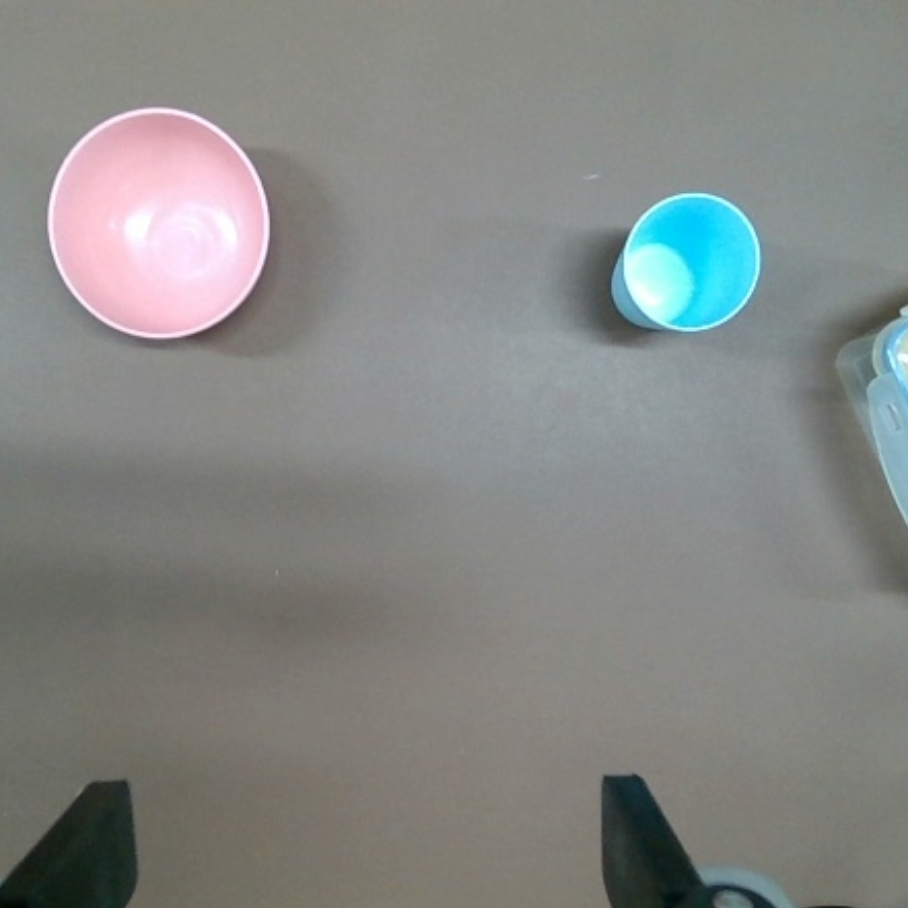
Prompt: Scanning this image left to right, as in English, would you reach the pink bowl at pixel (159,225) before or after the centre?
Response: Before

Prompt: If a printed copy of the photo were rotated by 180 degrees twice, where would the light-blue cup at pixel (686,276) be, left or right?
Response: Right

